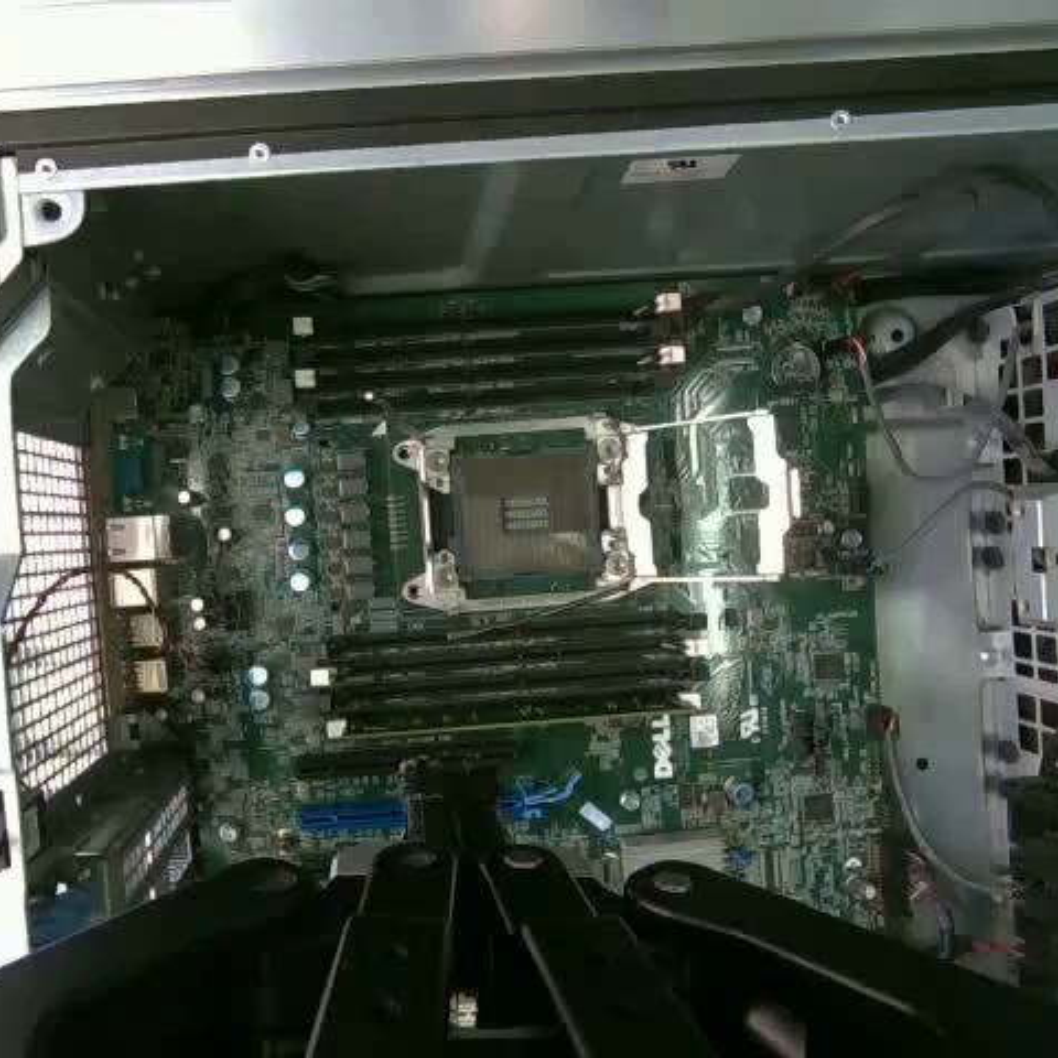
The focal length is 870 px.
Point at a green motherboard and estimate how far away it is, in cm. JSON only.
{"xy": [543, 534], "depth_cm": 35.0}
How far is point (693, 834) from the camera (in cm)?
35.2
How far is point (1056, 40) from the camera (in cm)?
20.4
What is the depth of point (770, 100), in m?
0.204
